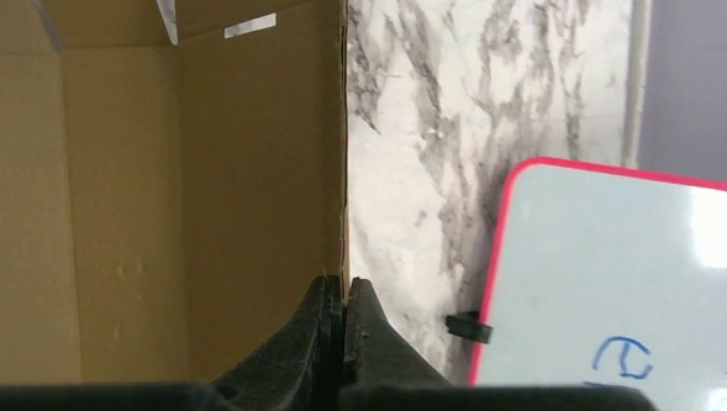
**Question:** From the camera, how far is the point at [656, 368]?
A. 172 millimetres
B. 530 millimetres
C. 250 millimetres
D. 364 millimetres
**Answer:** D.

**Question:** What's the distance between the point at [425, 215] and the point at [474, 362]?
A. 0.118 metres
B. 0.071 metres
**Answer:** A.

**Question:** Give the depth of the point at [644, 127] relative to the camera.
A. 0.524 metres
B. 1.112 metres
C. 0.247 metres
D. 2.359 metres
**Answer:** A.

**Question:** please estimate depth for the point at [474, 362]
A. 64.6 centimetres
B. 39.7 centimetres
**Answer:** B.

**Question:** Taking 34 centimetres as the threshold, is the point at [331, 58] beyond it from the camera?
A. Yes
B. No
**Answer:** B.

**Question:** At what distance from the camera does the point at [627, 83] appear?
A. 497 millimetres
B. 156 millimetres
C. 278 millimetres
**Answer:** A.

